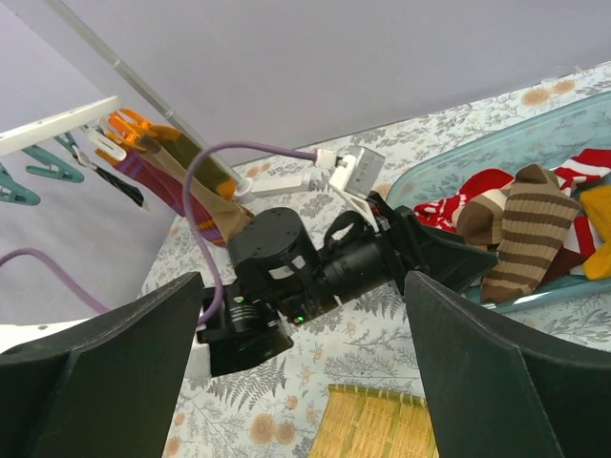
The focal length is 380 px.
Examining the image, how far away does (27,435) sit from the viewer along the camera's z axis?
6.1cm

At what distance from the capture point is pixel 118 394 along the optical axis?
8.4 centimetres

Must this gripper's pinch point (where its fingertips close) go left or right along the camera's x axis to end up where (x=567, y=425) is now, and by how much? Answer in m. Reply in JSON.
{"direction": "right", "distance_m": 0.043}

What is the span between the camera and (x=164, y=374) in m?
0.110

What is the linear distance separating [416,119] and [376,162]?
46.0cm

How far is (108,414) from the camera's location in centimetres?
8.0

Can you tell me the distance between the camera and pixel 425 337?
0.124m

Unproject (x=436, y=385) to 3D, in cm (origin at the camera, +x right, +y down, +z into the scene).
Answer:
(4.0, 4.6, 11.3)

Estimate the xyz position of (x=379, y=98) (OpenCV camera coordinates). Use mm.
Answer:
(147, -269, 748)

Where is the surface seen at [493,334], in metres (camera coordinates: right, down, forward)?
(0.043, 0.023, 0.085)

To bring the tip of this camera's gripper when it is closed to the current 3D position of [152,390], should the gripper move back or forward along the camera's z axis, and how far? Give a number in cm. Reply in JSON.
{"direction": "back", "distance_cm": 4.8}

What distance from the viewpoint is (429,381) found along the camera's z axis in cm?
12.0

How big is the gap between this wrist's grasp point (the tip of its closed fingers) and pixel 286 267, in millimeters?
159

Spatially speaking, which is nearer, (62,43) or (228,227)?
(228,227)

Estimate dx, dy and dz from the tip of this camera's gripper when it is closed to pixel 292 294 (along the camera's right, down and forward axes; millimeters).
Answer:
(-11, 36, 189)

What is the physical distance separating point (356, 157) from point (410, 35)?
428 mm

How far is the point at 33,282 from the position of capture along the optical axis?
754 millimetres

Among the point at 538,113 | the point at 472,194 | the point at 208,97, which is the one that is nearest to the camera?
the point at 472,194

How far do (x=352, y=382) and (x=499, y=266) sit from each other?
0.786ft

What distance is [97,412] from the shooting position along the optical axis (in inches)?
2.98

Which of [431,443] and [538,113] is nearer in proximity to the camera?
[431,443]

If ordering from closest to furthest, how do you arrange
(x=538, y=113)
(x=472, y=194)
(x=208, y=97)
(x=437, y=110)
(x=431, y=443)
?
(x=431, y=443) → (x=472, y=194) → (x=538, y=113) → (x=437, y=110) → (x=208, y=97)

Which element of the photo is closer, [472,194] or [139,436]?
[139,436]

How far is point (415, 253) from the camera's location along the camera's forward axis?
328 mm

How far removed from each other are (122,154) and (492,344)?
54.1 cm

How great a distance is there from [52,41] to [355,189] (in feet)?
2.838

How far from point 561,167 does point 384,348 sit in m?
0.342
